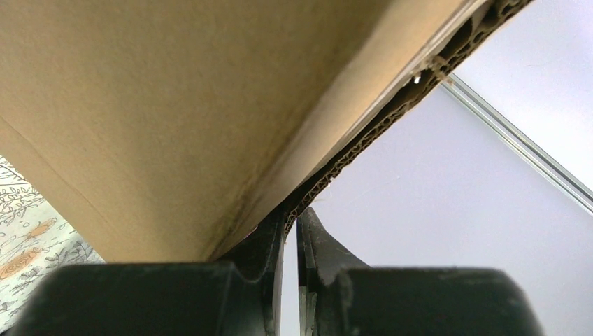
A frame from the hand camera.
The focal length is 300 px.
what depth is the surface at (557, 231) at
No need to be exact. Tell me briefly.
I'd estimate 0.74 m.

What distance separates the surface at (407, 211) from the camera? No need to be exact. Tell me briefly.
Its depth is about 0.73 m.

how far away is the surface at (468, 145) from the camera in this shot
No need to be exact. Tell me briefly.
Depth: 0.73 m.

